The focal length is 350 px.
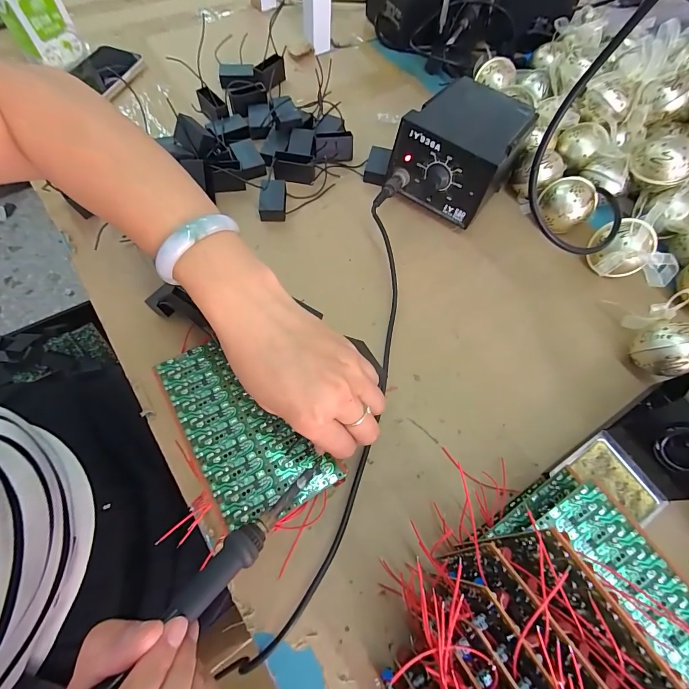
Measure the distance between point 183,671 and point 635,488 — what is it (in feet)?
1.133

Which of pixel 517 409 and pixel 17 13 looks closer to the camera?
pixel 517 409

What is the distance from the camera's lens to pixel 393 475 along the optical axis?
0.301 m

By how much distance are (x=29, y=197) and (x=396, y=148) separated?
166.3cm

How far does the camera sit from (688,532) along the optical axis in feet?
0.971

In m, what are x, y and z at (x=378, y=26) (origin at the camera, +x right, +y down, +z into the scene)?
(0.056, -0.530, 0.585)

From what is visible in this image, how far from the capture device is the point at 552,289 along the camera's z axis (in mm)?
399

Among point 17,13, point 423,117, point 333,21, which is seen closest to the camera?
point 423,117

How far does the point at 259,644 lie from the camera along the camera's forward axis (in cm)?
24.2

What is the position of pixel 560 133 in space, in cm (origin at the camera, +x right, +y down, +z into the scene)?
(28.1, -27.5, 45.7)

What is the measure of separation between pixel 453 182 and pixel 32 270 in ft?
4.806

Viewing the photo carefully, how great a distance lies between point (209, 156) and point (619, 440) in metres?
0.513

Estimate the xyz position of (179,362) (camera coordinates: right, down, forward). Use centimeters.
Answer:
(-14.1, 1.5, 30.1)

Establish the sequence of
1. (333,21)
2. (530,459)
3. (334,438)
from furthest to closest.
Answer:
(333,21) > (530,459) > (334,438)

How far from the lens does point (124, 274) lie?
1.194 ft

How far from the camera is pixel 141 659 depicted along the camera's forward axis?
6.34 inches

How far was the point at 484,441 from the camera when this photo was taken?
318 millimetres

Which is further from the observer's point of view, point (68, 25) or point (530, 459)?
point (68, 25)

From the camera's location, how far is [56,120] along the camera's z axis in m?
0.214

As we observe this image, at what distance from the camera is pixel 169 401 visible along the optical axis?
286 mm

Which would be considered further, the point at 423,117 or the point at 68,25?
the point at 68,25

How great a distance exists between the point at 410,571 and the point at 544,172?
438mm

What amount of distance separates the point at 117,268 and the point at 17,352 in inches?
21.89
